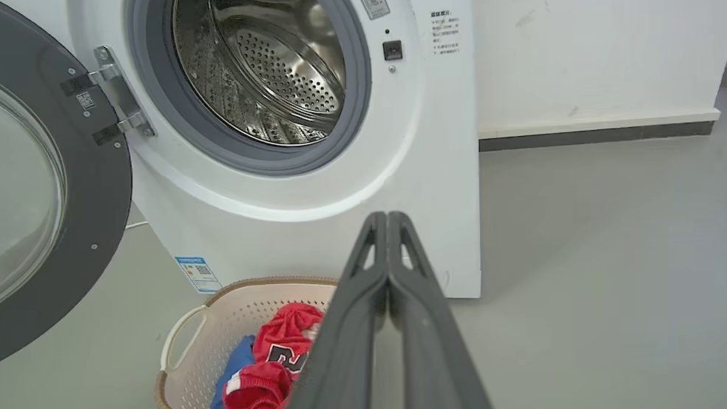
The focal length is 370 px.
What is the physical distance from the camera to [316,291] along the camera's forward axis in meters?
0.635

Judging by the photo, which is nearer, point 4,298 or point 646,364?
point 4,298

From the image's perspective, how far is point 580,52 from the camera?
2.990 ft

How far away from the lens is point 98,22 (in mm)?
502

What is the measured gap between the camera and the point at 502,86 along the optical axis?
1.001 metres

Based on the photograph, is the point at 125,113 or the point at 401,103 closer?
the point at 401,103

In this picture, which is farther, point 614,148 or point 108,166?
point 614,148

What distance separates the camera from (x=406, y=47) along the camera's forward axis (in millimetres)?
436

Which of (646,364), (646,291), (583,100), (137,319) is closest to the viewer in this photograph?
(646,364)

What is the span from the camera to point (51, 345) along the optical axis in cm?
84.4

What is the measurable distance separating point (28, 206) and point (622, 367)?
87.0 centimetres

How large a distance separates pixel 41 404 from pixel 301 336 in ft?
1.855

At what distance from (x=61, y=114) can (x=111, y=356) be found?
548mm

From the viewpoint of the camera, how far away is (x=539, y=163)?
1.029m

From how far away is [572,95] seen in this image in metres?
0.977

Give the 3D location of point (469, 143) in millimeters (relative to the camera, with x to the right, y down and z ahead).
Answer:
(140, -81, 478)

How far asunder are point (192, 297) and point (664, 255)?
1.021m

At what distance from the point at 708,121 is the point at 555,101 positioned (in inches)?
16.92

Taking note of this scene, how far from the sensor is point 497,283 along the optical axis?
726mm

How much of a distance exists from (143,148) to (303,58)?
16.29 inches

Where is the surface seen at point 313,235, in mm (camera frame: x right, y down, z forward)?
(-88, 54, 640)

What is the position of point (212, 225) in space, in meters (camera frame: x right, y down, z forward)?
(-0.275, 0.039, 0.676)

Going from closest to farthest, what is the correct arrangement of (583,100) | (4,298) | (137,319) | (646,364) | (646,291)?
(4,298) < (646,364) < (646,291) < (137,319) < (583,100)
